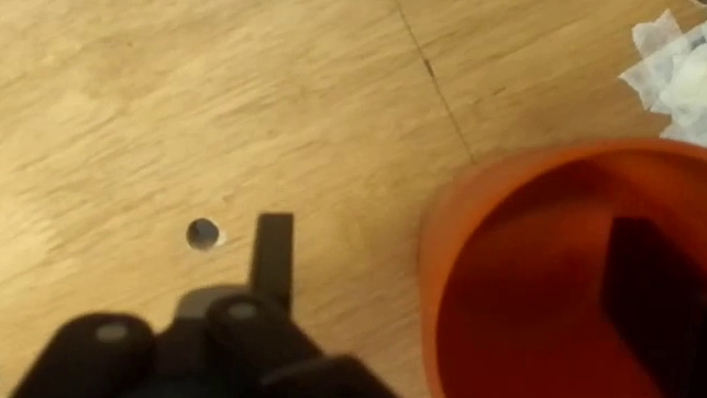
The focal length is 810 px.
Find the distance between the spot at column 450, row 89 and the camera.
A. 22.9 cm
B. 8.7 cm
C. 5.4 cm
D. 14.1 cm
A

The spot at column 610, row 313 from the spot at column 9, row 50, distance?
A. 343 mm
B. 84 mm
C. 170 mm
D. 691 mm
C

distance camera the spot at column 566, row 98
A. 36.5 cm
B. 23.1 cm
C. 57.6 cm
B

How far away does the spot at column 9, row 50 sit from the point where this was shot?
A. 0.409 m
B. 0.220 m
B

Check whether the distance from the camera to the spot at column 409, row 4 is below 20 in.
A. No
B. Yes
B

